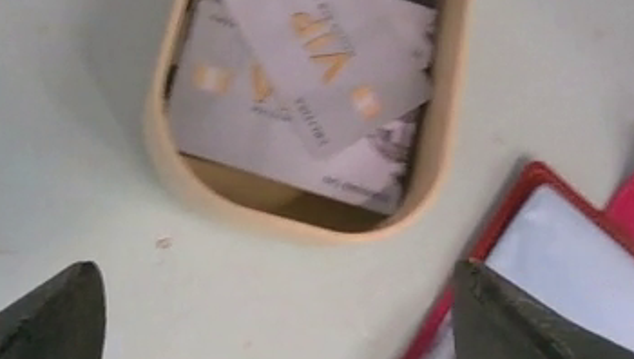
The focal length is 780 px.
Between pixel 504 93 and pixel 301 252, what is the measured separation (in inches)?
4.47

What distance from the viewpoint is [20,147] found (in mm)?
261

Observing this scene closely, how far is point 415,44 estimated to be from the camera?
0.288 m

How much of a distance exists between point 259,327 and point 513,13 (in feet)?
0.570

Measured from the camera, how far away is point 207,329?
10.68 inches

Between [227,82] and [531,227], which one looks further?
[531,227]

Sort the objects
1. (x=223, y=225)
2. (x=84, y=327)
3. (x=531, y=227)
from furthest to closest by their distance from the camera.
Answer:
(x=531, y=227) → (x=223, y=225) → (x=84, y=327)

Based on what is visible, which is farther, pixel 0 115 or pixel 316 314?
pixel 316 314

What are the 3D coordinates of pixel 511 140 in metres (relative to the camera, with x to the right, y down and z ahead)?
(0.080, -0.016, 0.327)

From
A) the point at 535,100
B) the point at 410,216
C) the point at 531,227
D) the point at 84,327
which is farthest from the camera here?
the point at 535,100

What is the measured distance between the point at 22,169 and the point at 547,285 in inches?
7.86

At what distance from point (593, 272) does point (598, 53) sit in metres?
0.102

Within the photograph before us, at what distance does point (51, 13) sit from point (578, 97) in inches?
8.68

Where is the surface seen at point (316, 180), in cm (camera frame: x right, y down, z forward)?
(-0.1, 0.0, 26.6)

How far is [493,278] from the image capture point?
0.131 m

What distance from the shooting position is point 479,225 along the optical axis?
0.315 metres

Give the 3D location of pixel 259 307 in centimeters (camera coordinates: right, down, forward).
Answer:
(-2.1, 4.6, 27.9)

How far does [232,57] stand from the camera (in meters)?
0.264

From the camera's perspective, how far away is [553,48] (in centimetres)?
34.3

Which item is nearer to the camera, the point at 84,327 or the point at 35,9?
the point at 84,327

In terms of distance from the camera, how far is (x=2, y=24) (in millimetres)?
267

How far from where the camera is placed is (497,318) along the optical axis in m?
0.118

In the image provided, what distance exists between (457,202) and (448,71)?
0.058 meters
